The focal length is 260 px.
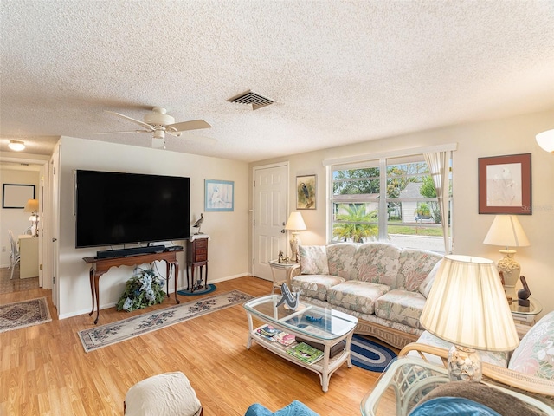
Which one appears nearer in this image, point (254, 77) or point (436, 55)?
point (436, 55)

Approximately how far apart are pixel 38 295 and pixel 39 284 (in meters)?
0.72

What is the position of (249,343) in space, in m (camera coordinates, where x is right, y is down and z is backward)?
(-0.28, 1.39, -2.71)

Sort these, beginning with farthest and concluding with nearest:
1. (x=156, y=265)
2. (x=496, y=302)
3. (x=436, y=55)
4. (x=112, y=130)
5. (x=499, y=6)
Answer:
(x=156, y=265) → (x=112, y=130) → (x=436, y=55) → (x=499, y=6) → (x=496, y=302)

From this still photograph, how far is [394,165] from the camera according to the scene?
365 cm

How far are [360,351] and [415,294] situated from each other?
0.87m

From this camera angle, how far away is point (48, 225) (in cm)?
429

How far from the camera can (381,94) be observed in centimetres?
223

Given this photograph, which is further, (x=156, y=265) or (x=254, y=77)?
(x=156, y=265)

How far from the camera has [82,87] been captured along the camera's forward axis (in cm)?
208

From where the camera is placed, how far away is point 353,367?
241 centimetres

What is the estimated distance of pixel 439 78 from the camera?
194 cm

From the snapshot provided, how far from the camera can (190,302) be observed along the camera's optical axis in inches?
157

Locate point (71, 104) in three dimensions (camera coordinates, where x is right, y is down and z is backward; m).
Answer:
(-1.88, -0.94, -2.41)

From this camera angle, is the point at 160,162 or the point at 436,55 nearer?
the point at 436,55

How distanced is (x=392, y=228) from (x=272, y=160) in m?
2.57

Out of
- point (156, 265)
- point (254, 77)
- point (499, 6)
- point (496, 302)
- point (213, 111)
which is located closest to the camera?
point (496, 302)

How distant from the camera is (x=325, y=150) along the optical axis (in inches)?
171

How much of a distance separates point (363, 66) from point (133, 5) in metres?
1.36

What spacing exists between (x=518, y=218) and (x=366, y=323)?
189 centimetres

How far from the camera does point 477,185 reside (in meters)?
2.94

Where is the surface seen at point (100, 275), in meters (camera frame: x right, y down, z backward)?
(-2.28, 0.87, -3.42)

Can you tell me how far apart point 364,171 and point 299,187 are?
1.19 metres
